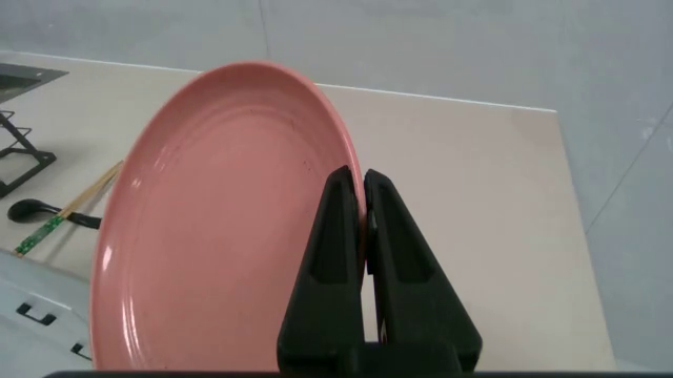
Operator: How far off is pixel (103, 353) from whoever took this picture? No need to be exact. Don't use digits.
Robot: One hundred sixty-seven millimetres
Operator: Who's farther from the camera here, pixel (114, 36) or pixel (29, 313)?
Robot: Pixel (114, 36)
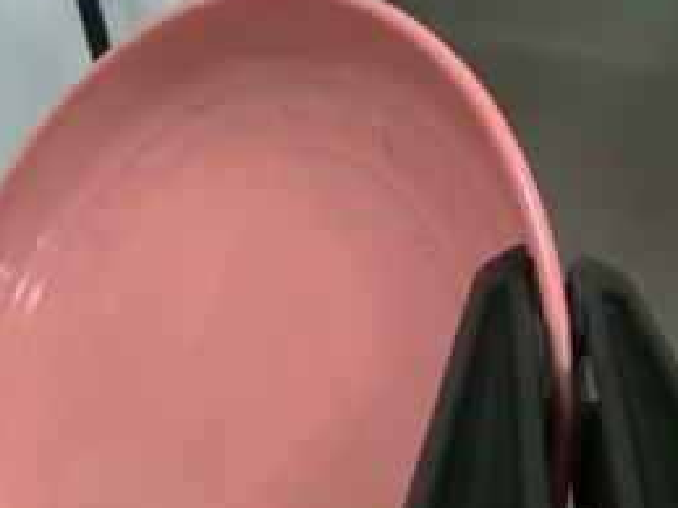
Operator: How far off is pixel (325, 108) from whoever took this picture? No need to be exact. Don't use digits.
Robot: One hundred sixty-eight millimetres
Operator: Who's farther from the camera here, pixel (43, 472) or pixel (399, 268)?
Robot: Pixel (43, 472)
